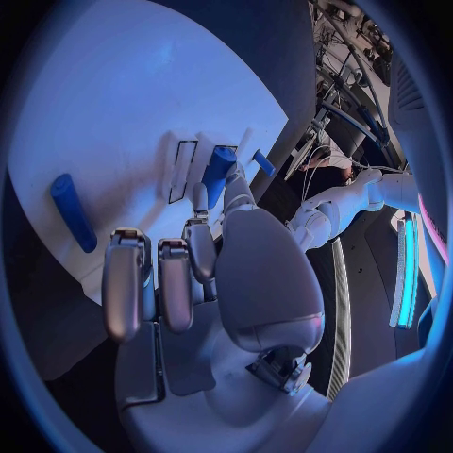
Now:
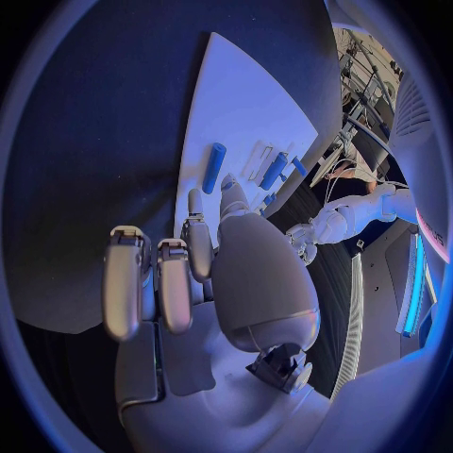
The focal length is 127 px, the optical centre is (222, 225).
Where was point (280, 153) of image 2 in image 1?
[220, 146]
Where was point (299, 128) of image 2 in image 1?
[257, 107]
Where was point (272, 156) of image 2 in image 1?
[204, 154]
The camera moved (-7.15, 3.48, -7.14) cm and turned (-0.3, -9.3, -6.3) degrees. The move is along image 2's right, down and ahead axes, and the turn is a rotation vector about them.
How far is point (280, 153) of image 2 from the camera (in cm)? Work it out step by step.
In image 1: (220, 146)
Lens distortion: too large to triangulate
Estimated depth: about 18.2 cm
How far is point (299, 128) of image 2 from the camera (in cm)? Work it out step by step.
In image 1: (257, 107)
Lens distortion: too large to triangulate
Estimated depth: about 19.7 cm
